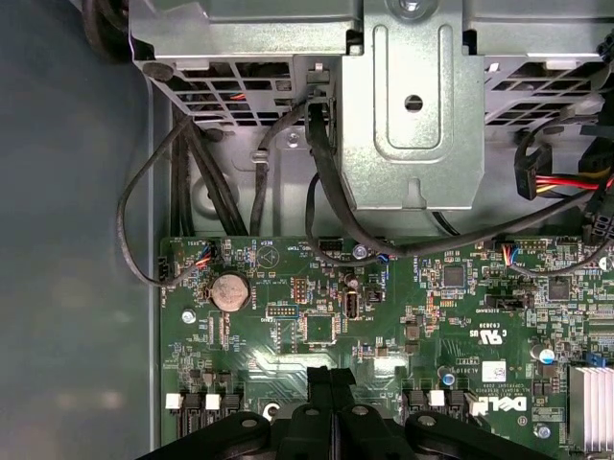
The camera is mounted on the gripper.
Operator: Looking at this photo, what's the depth of the point at (403, 110), in meters? Number only.
Robot: 0.127
Operator: Estimate depth: the point at (89, 278). Measure in meters. Number only.
Robot: 0.149
Operator: Tell me the distance from the viewpoint to the point at (352, 97). Measure in meters. Number only.
Robot: 0.127
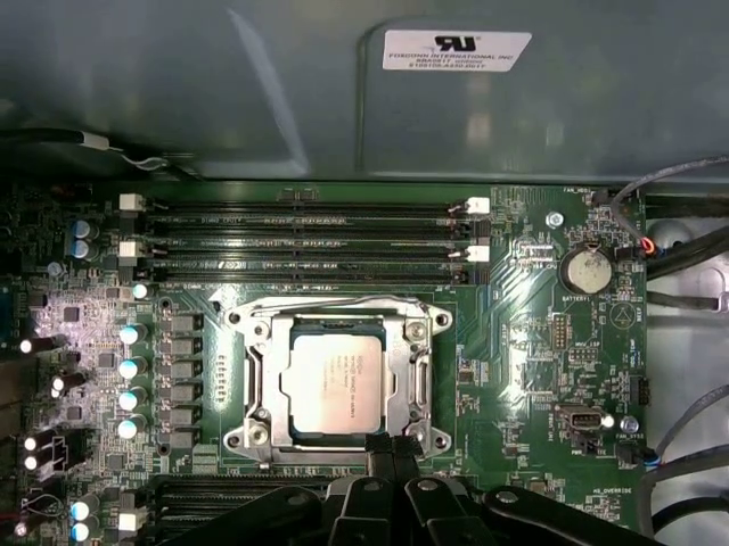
Operator: Looking at this photo, what's the depth of the point at (333, 292), in meters? Number only.
Robot: 0.206
Operator: Estimate depth: the point at (160, 451). Measure in meters. Number only.
Robot: 0.203
Operator: Tell me the distance from the viewpoint to the point at (720, 134). Measure in meters. Number only.
Robot: 0.147
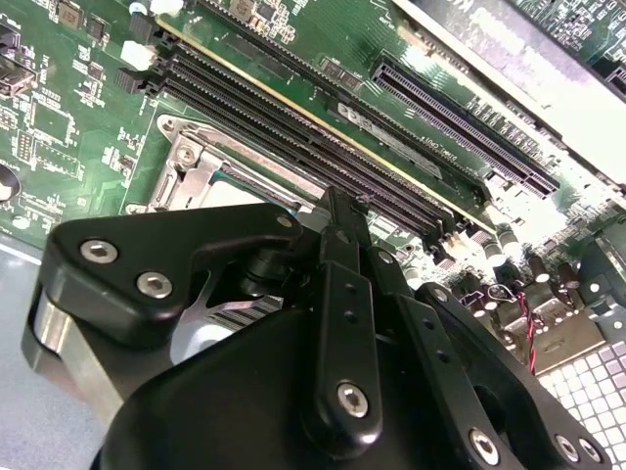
Operator: Looking at this photo, what's the depth of the point at (187, 127), in meters? Number only.
Robot: 0.159
Operator: Estimate depth: the point at (562, 362). Measure in meters. Number only.
Robot: 0.184
Operator: Tell me the distance from the viewpoint to the point at (238, 371). Measure in meters. Number only.
Robot: 0.067
